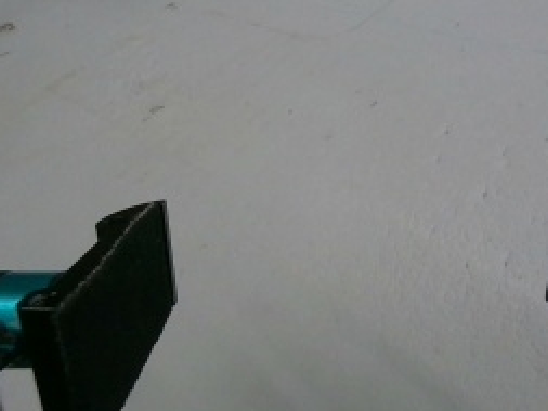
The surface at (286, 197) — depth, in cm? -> Roughly 20.9 cm.
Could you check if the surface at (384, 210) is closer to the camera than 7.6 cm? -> no
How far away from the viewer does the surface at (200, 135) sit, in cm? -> 25.2 cm or so.
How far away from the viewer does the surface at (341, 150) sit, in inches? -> About 8.7 in from the camera.
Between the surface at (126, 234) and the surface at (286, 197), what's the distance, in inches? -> Just about 5.1 in.
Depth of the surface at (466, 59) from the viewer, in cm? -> I'd say 24.9 cm.
